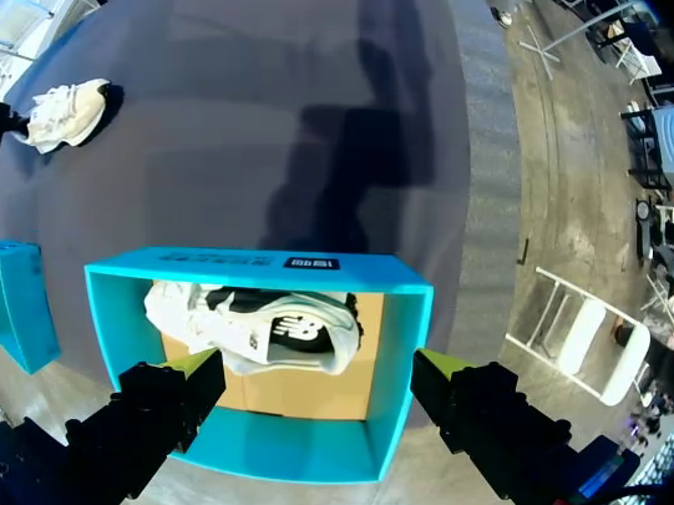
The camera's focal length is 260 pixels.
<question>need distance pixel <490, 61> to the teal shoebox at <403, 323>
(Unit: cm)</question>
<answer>44.9 centimetres</answer>
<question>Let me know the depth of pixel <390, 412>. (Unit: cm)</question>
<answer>27.2 centimetres</answer>
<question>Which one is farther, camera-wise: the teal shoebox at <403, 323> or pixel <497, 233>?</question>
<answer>Pixel <497, 233></answer>
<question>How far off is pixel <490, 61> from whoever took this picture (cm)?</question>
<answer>30.6 centimetres</answer>
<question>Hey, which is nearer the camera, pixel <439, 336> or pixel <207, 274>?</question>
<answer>Pixel <207, 274></answer>
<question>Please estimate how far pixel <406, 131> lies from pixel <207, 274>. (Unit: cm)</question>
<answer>30.2 centimetres</answer>
